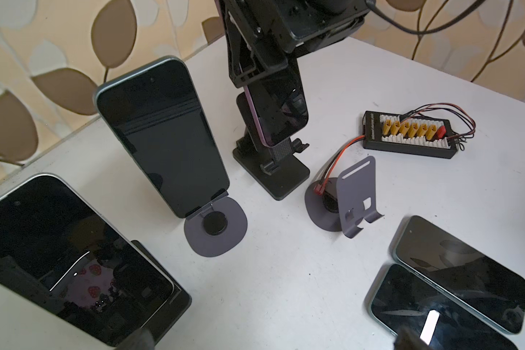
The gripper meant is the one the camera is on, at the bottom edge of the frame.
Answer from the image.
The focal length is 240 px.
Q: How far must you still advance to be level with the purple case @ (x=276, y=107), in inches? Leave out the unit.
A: 8.7
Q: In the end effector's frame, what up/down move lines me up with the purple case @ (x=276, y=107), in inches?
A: up 2.2
